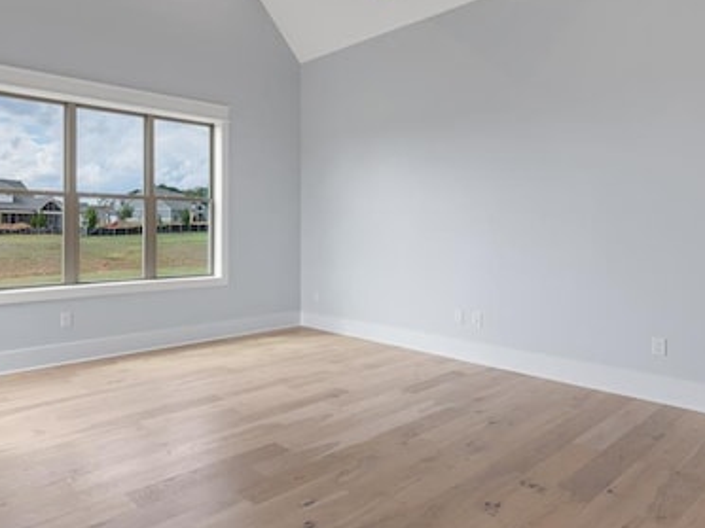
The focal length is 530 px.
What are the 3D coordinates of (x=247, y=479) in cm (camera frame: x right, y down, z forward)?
(-49, 98, 245)

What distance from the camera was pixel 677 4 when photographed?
11.6ft

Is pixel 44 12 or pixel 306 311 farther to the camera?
pixel 306 311

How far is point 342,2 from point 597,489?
15.1 ft

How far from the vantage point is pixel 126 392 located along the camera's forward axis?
142 inches

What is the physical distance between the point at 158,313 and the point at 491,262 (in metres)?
3.06

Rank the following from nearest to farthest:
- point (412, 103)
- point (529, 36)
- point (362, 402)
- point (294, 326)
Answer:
point (362, 402) → point (529, 36) → point (412, 103) → point (294, 326)

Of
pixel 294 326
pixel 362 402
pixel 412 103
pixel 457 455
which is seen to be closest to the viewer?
pixel 457 455

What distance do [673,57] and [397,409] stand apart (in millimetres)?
2890

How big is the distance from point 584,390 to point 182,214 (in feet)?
12.7

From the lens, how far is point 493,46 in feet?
14.5

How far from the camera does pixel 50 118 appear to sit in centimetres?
424

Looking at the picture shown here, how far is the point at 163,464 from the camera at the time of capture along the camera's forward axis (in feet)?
8.41

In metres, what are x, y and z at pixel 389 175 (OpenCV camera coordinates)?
(0.34, -0.89, 5.28)

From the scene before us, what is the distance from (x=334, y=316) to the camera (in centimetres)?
587

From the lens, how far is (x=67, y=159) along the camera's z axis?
434cm

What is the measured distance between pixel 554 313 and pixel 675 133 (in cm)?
147

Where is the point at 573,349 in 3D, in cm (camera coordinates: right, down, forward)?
(161, 62, 414)

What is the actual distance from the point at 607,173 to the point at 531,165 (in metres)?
0.56

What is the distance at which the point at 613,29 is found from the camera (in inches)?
151

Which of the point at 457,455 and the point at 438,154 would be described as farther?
the point at 438,154

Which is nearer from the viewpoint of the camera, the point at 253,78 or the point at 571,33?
the point at 571,33

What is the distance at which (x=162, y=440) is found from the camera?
2.85 metres
